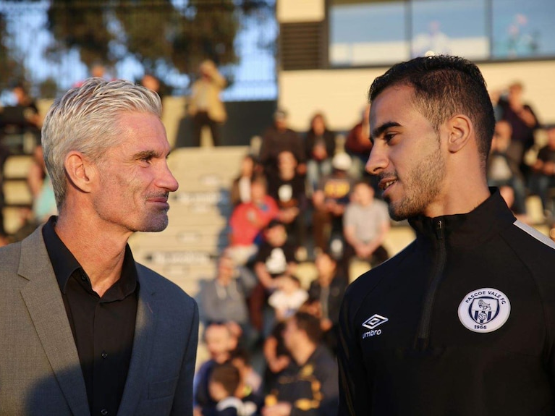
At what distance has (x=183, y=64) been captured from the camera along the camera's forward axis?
2611 cm

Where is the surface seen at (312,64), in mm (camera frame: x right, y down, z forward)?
(675, -2727, 15905)

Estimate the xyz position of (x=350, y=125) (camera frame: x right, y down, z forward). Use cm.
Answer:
(135, -153, 1546)

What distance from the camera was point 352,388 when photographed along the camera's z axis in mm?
3039

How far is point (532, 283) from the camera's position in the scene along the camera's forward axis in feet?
8.74

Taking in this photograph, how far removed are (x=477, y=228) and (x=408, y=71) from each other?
0.63 meters

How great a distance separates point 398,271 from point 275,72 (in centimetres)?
1590

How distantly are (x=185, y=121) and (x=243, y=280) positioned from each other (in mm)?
7956

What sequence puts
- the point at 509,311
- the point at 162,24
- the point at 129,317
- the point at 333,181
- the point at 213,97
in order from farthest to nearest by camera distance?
the point at 162,24 > the point at 213,97 > the point at 333,181 > the point at 129,317 > the point at 509,311

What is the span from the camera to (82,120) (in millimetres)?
3061

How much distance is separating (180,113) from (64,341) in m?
15.0

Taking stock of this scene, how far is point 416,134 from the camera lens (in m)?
2.96

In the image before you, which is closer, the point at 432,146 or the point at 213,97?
the point at 432,146

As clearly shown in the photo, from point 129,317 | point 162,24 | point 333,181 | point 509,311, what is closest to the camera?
point 509,311

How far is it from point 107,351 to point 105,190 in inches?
23.3

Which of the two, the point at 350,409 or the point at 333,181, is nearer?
the point at 350,409

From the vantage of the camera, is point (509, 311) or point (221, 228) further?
point (221, 228)

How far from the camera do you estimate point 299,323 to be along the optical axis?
7703mm

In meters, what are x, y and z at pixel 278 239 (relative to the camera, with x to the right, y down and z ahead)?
(0.02, 0.39, 10.45)

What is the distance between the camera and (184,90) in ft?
68.3

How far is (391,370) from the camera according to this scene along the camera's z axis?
2.80 meters

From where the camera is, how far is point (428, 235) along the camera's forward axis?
9.76ft

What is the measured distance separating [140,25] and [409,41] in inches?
547
